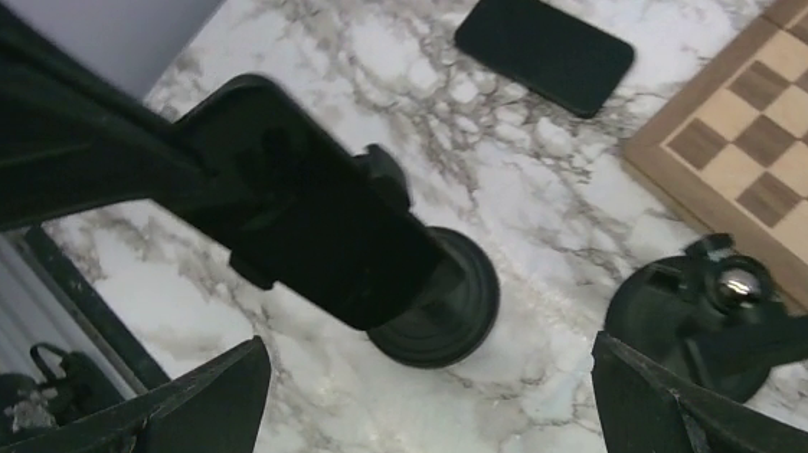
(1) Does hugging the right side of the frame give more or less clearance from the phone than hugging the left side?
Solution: less
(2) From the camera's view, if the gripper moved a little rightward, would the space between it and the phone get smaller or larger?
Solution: smaller
